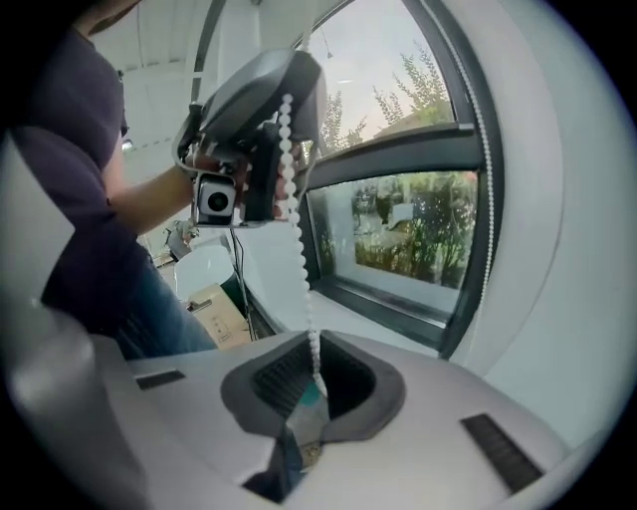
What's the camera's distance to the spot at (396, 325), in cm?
53.4 centimeters.
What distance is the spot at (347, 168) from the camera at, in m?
0.454 meters.
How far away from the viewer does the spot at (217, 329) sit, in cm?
53.9 centimeters.
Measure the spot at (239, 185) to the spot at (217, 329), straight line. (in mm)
674 millimeters.
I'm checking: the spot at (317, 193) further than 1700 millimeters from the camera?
No.
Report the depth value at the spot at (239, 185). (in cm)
12.9 centimeters.
